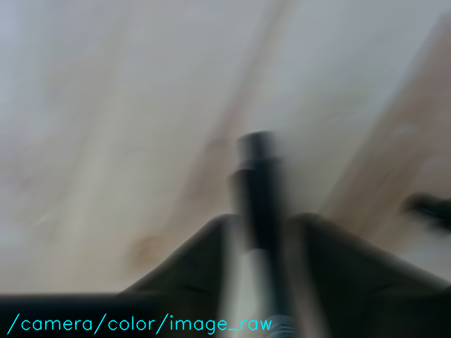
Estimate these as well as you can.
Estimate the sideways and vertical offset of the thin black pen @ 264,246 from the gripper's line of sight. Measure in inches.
The alignment correction needed for the thin black pen @ 264,246 in the gripper frame is 0.0 inches to the right and 0.3 inches down.

